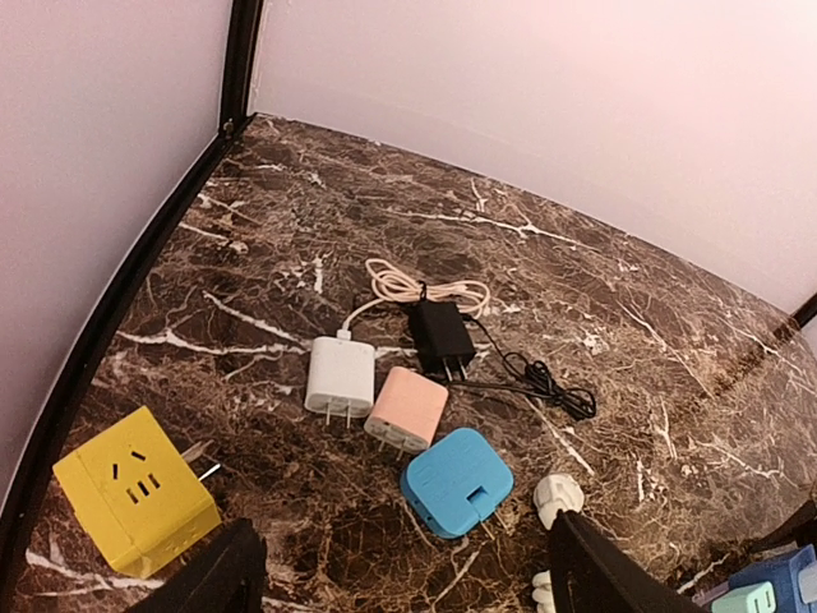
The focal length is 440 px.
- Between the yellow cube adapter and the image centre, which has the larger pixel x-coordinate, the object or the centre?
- the centre
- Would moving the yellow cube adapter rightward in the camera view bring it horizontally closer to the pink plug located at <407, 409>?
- yes
